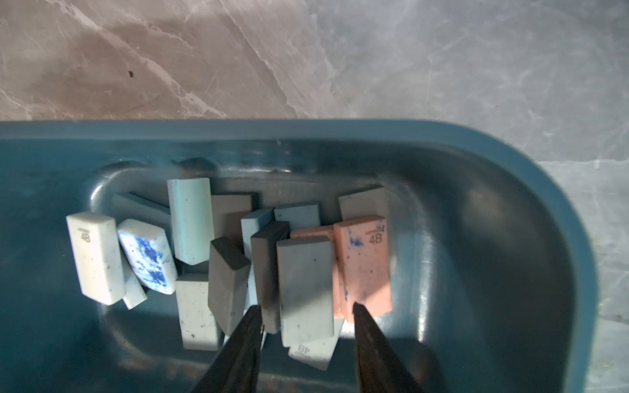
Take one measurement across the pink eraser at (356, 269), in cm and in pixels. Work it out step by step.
Physical span ~ 2.5 cm
Opposite edges: (339, 271), (389, 266)
Span in the image = sqrt((389 - 339)**2 + (271 - 266)**2) = 50 px
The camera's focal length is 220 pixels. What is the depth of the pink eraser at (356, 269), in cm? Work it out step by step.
Depth = focal length * physical span / span in the image = 220 * 2.5 / 50 = 11.0 cm
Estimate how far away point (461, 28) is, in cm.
10.9
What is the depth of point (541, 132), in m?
0.110
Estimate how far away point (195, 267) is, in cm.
14.1
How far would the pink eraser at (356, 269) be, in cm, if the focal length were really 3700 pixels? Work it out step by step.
Depth = focal length * physical span / span in the image = 3700 * 2.5 / 50 = 185.0 cm
